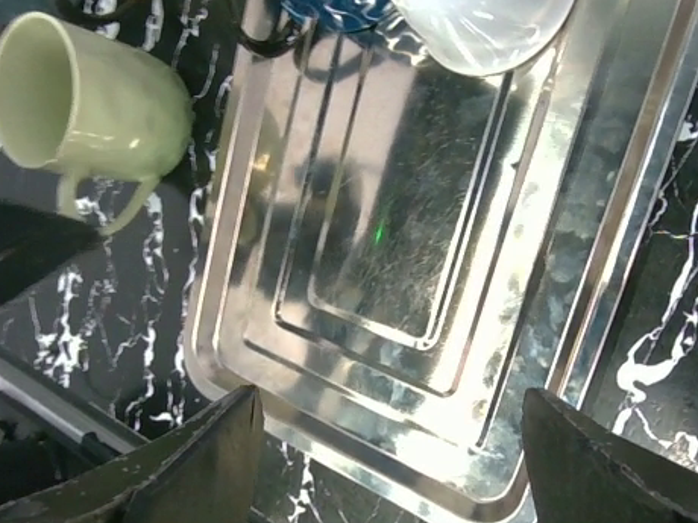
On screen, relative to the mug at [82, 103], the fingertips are lower.
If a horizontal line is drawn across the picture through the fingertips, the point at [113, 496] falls below it.
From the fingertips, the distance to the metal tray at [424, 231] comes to 0.186 m.
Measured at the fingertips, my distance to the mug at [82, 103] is 0.279 m.
